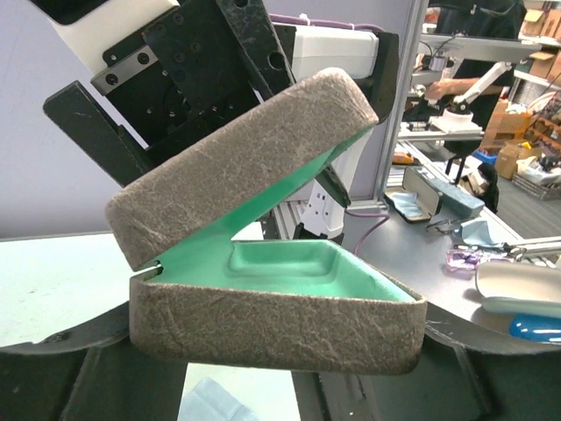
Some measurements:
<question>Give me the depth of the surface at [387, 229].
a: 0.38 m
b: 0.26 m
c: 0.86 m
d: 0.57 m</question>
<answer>c</answer>
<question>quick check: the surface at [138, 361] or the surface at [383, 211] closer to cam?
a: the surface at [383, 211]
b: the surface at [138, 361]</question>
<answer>b</answer>
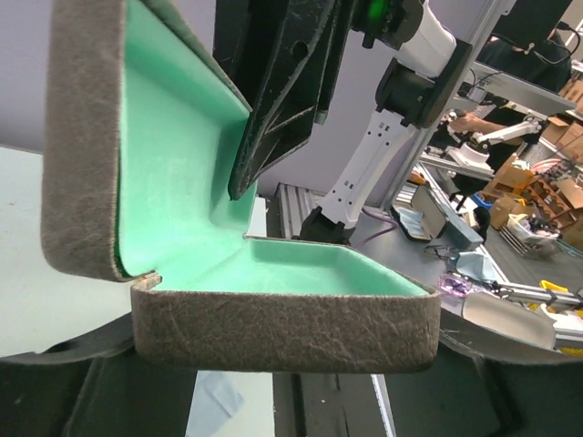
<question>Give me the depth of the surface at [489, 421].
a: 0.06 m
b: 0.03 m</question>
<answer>a</answer>
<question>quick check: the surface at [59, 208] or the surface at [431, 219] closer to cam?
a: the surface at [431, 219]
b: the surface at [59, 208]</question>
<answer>b</answer>
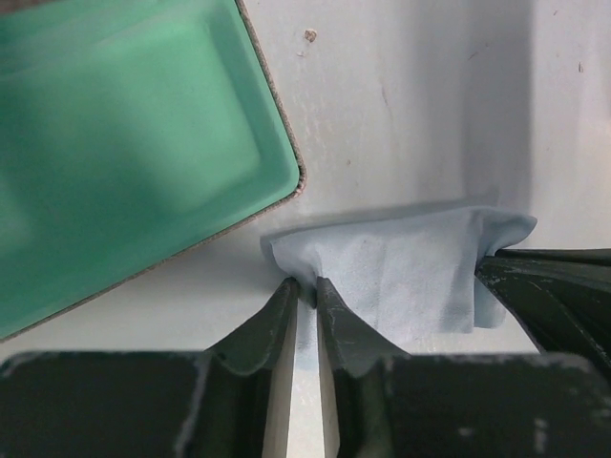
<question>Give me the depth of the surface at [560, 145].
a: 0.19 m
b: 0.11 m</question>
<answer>a</answer>
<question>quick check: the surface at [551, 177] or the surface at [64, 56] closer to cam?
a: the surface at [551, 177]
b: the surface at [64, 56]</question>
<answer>b</answer>
